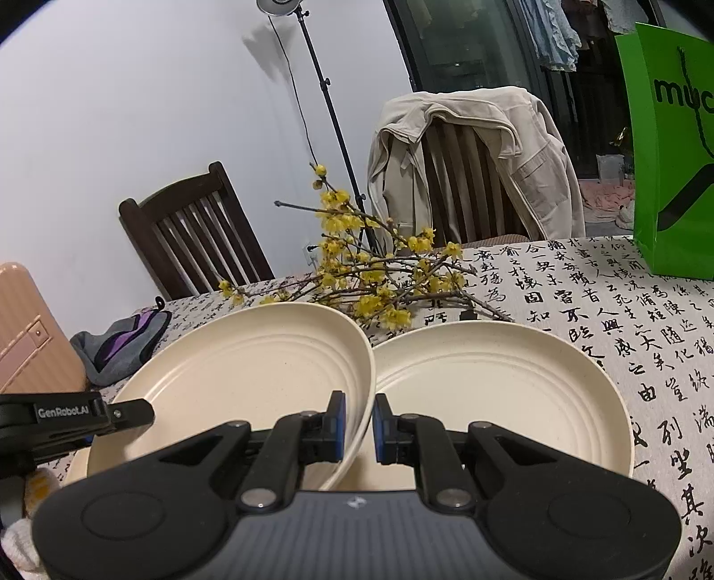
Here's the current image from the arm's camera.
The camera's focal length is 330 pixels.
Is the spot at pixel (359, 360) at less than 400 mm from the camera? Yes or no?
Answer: Yes
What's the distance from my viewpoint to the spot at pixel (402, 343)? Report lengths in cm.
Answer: The spot at pixel (402, 343) sits about 25.1 cm away.
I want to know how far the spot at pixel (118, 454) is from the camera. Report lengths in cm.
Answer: I'd say 15.9 cm.
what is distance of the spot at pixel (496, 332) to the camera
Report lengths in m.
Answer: Roughly 0.232 m.
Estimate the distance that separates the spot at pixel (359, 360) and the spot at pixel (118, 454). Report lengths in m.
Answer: About 0.168 m, straight-line.
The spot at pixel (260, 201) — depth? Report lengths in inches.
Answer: I'd say 46.4 in.
